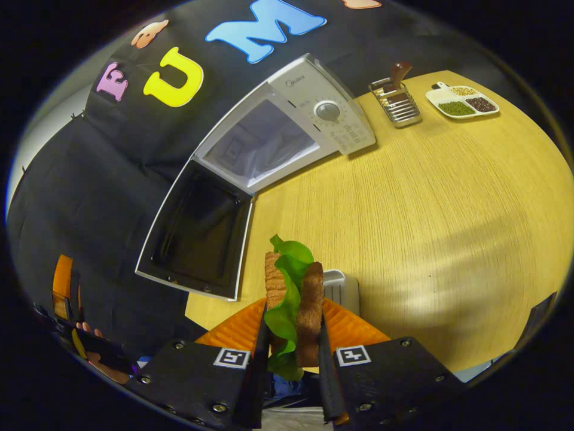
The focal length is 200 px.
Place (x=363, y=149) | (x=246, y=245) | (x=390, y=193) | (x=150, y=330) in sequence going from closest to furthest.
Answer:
(x=390, y=193)
(x=363, y=149)
(x=246, y=245)
(x=150, y=330)

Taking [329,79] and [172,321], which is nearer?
[329,79]

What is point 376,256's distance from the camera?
236 mm

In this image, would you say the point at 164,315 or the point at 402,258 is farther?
the point at 164,315

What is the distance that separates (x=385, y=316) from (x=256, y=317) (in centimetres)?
17.2

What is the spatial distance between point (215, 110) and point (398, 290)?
0.858 meters

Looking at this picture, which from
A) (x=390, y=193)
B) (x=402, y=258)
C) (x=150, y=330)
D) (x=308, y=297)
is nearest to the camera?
(x=308, y=297)

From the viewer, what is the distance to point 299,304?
106 mm

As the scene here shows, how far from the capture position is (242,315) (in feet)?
0.351

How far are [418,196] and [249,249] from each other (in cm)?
37.3

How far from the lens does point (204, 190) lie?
0.425m

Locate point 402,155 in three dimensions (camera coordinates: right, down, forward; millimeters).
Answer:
(204, -122, 282)

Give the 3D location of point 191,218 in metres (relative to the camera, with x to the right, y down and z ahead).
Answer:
(-0.203, 0.006, 0.373)

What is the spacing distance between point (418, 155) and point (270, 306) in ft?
1.097

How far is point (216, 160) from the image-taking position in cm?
46.8

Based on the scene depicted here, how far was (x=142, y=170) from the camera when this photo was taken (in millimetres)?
934

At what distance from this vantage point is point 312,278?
119mm

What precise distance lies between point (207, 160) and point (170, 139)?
55.6cm

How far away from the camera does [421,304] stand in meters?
0.159

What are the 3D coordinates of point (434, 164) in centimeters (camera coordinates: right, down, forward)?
(23.5, -9.3, 22.9)

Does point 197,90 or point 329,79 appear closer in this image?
point 329,79

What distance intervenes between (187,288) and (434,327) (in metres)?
0.394

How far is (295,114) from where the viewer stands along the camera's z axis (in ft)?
1.012
